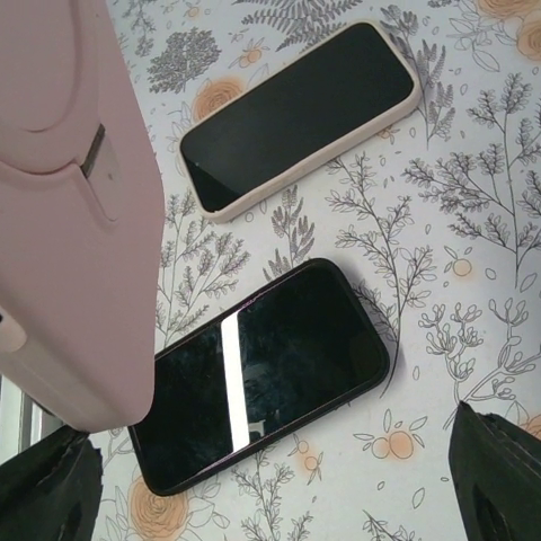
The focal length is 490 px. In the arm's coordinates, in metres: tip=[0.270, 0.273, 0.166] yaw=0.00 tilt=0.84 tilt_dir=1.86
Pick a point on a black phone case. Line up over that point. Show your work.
Black phone case: pixel (271, 438)
Spot straight below the gripper: (391, 450)
Gap right in the image: about -0.059 m
Gap up in the image: about 0.006 m
Image right, in the arm's axes = (cos(yaw), sin(yaw)) = (cos(0.00), sin(0.00)) = (1.000, 0.000)
Image up, in the arm's axes = (-sin(yaw), cos(yaw)) = (0.000, 1.000)
Move = gap right * image right + gap up * image up = -0.059 * (1.000, 0.000) + 0.006 * (0.000, 1.000) = (-0.059, 0.006) m
Target = tip + move = (0.270, 0.273) + (-0.059, 0.006) = (0.211, 0.279) m
Distance to move = sqrt((-0.059)^2 + 0.006^2) = 0.059 m
Already lined up (within 0.02 m)? 0.059 >= 0.02, so no
